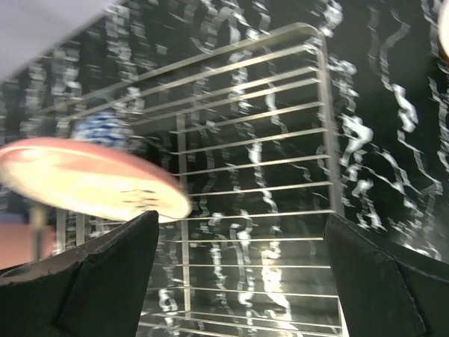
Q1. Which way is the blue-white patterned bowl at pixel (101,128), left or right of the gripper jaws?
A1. left

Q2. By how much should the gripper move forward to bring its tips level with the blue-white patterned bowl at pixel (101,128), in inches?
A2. 8.1 in

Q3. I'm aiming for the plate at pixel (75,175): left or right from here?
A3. left

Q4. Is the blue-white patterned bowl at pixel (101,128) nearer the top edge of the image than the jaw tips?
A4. yes

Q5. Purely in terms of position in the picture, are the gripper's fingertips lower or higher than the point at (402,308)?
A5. higher

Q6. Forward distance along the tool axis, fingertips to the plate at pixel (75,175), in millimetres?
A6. 130 mm

